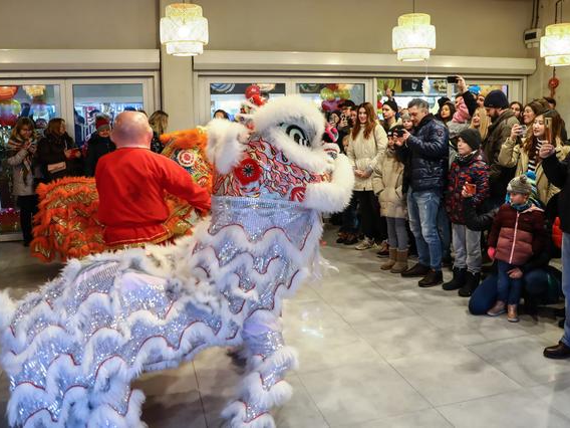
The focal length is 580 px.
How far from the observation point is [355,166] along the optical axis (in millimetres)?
5723

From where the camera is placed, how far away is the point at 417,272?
16.4 ft

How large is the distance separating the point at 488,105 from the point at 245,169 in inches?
144

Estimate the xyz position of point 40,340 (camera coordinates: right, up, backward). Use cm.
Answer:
(-85, -44, -206)

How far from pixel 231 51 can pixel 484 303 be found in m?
4.73

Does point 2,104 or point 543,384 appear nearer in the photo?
point 543,384

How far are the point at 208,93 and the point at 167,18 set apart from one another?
220 centimetres

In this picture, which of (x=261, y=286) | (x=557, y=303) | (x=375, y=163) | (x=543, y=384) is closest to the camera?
(x=261, y=286)

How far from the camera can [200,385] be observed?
10.1ft

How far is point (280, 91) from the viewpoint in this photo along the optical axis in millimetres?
7916

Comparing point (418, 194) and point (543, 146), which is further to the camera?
point (418, 194)

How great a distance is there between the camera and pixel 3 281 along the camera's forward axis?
5300 millimetres

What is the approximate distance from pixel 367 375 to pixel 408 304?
1.25 metres

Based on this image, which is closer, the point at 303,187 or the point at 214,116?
the point at 303,187

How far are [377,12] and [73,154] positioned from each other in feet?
14.4

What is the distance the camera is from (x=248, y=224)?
2.31m

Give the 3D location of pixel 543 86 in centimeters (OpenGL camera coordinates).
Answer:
(380, 187, -846)

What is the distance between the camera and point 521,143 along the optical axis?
4.56 m

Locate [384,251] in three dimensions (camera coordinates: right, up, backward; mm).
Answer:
(1007, -380, -5846)

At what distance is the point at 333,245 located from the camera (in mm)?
6463

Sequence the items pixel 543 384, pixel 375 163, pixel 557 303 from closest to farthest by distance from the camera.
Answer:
pixel 543 384
pixel 557 303
pixel 375 163

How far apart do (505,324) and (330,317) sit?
117 centimetres

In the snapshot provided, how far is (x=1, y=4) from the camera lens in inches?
273
